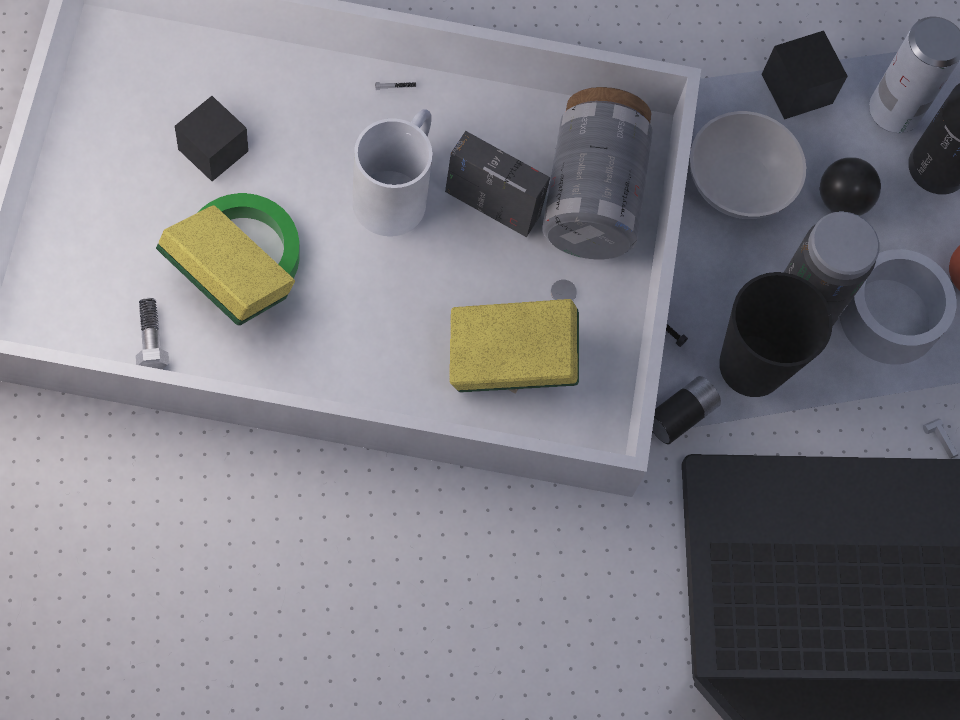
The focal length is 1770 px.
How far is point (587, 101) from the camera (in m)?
1.622
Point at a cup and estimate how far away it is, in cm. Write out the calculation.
Position in the image: (773, 332)
Endpoints: (720, 369), (817, 290)
Size in the image = sqrt((817 - 720)**2 + (369 - 290)**2) = 125 px
Actual size ~ 11.7 cm
Distance from the camera = focal length * actual size / size in the image = 1770 * 11.7 / 125 = 165.7 cm
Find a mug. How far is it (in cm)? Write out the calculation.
Position in the image: (392, 164)
Endpoints: (389, 235), (394, 119)
Size in the image = sqrt((394 - 389)**2 + (235 - 119)**2) = 116 px
Actual size ~ 11.1 cm
Distance from the camera = focal length * actual size / size in the image = 1770 * 11.1 / 116 = 169.4 cm
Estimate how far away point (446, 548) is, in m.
1.537
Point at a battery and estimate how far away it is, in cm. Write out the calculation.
Position in the image: (685, 409)
Endpoints: (654, 432), (713, 387)
Size in the image = sqrt((713 - 654)**2 + (432 - 387)**2) = 74 px
Actual size ~ 6.6 cm
Distance from the camera = focal length * actual size / size in the image = 1770 * 6.6 / 74 = 157.9 cm
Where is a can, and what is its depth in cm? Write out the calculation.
Position in the image: (916, 74)
Endpoints: (892, 60), (940, 89)
Size in the image = sqrt((940 - 892)**2 + (89 - 60)**2) = 56 px
Actual size ~ 5.2 cm
Distance from the camera = focal length * actual size / size in the image = 1770 * 5.2 / 56 = 164.4 cm
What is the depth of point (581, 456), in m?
1.499
